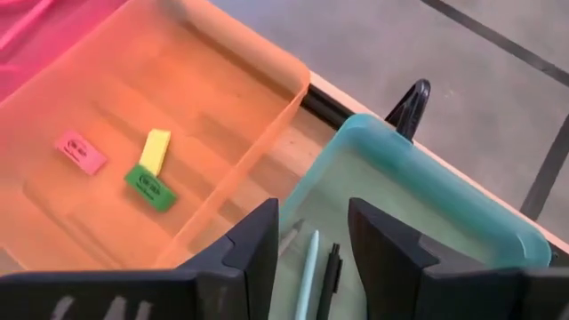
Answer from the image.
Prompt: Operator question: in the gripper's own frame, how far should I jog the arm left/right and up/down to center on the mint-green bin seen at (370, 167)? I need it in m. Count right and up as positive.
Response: 0.07, -0.06

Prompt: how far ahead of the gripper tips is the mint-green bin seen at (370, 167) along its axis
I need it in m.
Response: 0.18

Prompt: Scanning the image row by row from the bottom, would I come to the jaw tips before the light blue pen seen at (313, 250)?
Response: no

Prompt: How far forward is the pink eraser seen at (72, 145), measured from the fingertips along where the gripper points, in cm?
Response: 17

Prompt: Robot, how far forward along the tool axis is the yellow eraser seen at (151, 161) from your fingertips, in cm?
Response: 17

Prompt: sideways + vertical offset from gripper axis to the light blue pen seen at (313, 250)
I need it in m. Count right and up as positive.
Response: 0.01, -0.12

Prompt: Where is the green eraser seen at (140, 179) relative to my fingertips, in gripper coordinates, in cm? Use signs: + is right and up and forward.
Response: -15, -5, 15

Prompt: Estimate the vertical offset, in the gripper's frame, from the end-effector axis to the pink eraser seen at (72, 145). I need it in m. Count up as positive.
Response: -0.03

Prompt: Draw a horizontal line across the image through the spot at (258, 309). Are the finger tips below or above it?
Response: above

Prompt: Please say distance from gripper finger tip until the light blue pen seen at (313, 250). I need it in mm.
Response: 174

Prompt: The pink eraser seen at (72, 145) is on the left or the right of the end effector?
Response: left

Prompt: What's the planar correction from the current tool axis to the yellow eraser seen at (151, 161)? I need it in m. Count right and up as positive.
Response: -0.15, -0.04

